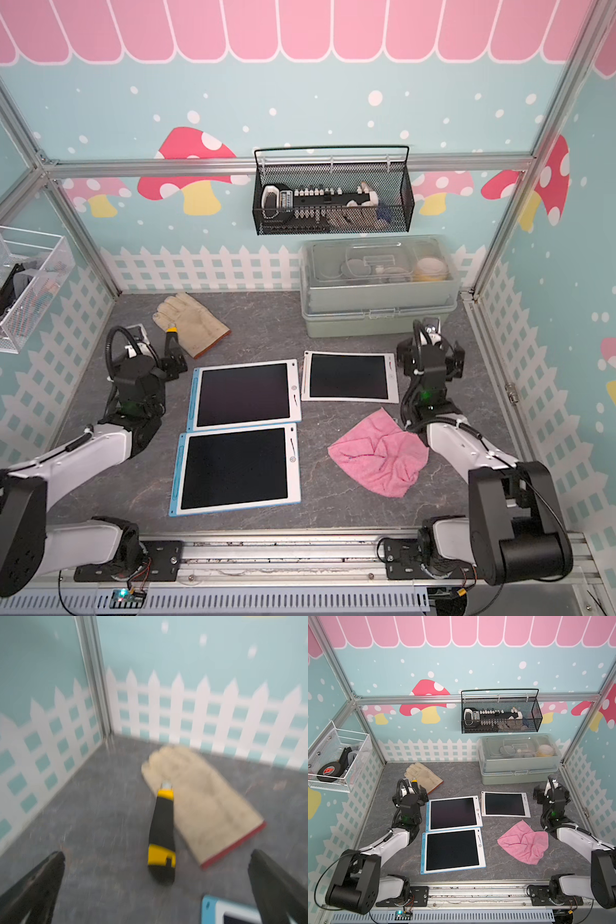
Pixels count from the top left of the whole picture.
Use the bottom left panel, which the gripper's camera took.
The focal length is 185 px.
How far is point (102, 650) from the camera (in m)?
0.460
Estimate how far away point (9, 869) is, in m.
0.258
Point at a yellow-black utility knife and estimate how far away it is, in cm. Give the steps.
Pixel: (163, 827)
Opposite edges: (161, 784), (161, 885)
Size in pixels = 885 - 784 = 101 px
Real size ≈ 15.2 cm
Depth = focal length × real size / size in pixels = 185 × 15.2 / 101 = 27.8 cm
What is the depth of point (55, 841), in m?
0.284
